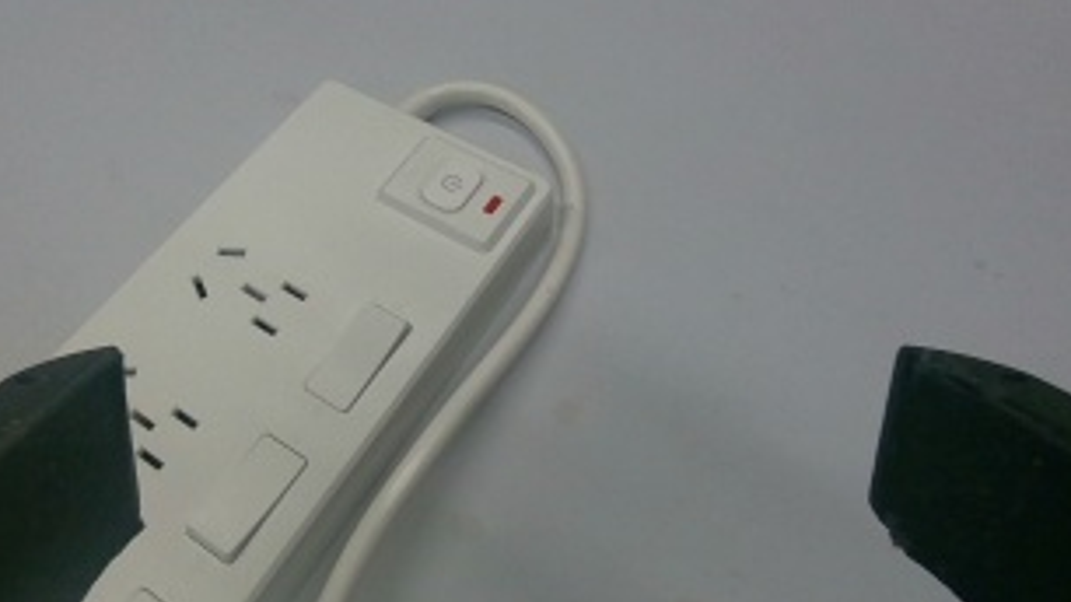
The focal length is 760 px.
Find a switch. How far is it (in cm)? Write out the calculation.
Pixel: (253, 484)
Endpoints: (205, 548), (283, 444)
Apparent size = √((283 - 205)² + (548 - 444)²) = 130 px
Real size ≈ 2.9 cm
Distance from the camera = focal length × real size / apparent size = 760 × 2.9 / 130 = 17.0 cm
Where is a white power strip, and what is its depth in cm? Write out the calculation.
Pixel: (299, 323)
Endpoints: (88, 327), (344, 518)
Apparent size = √((344 - 88)² + (518 - 327)²) = 319 px
Real size ≈ 8.7 cm
Distance from the camera = focal length × real size / apparent size = 760 × 8.7 / 319 = 20.7 cm
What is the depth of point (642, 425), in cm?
21.0
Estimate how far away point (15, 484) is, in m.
0.069
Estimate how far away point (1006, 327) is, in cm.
21.7
